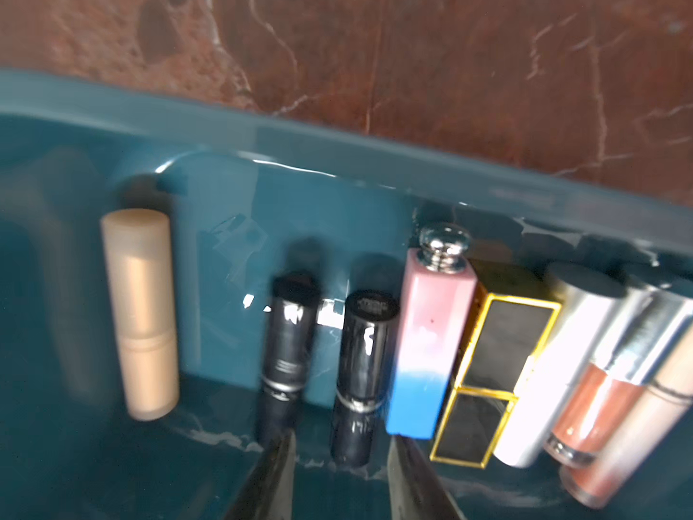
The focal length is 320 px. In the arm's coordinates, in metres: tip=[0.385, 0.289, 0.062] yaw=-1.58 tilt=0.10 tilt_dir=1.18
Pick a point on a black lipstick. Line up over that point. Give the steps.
Black lipstick: pixel (361, 374)
Spot straight below the gripper: (350, 375)
Gap right in the picture ≈ 0.004 m
Gap up in the picture ≈ 0.001 m
Picture right, in the arm's axes = (cos(yaw), sin(yaw)) = (cos(-1.58), sin(-1.58)) = (-0.009, -1.000)
Picture up, in the arm's axes = (-sin(yaw), cos(yaw)) = (1.000, -0.009)
Move = gap right × picture right + gap up × picture up = 0.004 × (-0.009, -1.000) + 0.001 × (1.000, -0.009) = (0.001, -0.004) m
Target = tip + move = (0.385, 0.289) + (0.001, -0.004) = (0.386, 0.285) m
Distance to move = √(0.001² + (-0.004)²) = 0.004 m
Lined up already (within 0.02 m)? 0.004 < 0.02, so yes
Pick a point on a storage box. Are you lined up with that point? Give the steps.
Storage box: pixel (338, 143)
Spot straight below the gripper: (350, 375)
Gap right in the picture ≈ 0.001 m
Gap up in the picture ≈ 0.081 m
Picture right, in the arm's axes = (cos(yaw), sin(yaw)) = (cos(-1.58), sin(-1.58)) = (-0.009, -1.000)
Picture up, in the arm's axes = (-sin(yaw), cos(yaw)) = (1.000, -0.009)
Move = gap right × picture right + gap up × picture up = 0.001 × (-0.009, -1.000) + 0.081 × (1.000, -0.009) = (0.081, -0.002) m
Target = tip + move = (0.385, 0.289) + (0.081, -0.002) = (0.466, 0.287) m
Distance to move = √(0.081² + (-0.002)²) = 0.081 m
Lined up (within 0.02 m)? 0.081 ≥ 0.02, so no
